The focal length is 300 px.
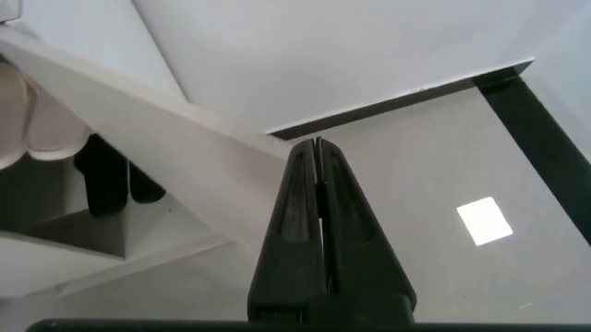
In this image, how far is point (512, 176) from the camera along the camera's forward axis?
100.4cm

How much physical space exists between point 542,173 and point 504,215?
0.702 feet

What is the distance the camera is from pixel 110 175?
65.3 centimetres

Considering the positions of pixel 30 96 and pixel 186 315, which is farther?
pixel 186 315

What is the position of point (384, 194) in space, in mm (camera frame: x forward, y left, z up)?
(996, -305, -99)

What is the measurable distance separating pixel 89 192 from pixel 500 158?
3.988ft

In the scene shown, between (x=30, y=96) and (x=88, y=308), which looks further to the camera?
(x=88, y=308)

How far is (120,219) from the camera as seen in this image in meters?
0.853

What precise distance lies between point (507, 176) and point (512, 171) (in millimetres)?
30

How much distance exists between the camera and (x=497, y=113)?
1084 mm

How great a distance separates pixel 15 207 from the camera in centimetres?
66.4

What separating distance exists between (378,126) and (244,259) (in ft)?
2.111

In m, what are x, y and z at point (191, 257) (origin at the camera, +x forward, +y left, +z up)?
(0.931, 0.312, -0.290)

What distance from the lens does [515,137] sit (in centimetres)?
105.0

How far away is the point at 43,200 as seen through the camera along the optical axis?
2.182ft

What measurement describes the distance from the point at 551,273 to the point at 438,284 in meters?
0.350

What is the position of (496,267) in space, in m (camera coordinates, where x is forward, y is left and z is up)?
(0.905, -0.621, -0.316)

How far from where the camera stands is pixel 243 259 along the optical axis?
933mm

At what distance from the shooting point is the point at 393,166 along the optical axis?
1029 millimetres

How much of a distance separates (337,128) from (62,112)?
0.817 metres
